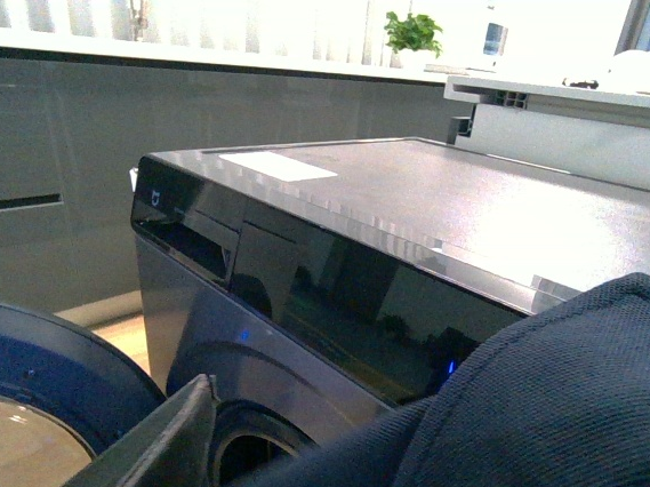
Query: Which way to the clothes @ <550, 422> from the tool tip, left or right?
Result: Right, that's it.
